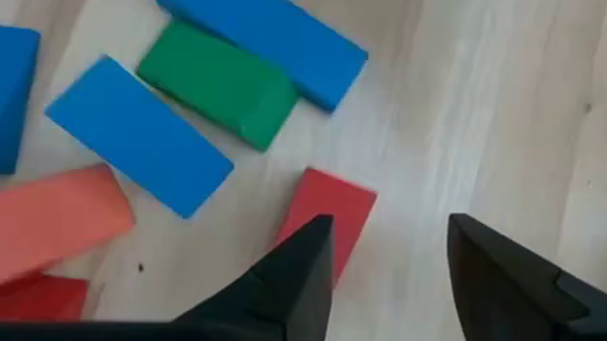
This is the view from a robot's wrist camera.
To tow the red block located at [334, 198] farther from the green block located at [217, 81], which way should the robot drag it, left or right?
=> Right
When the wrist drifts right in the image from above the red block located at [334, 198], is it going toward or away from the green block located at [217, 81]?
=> Away from
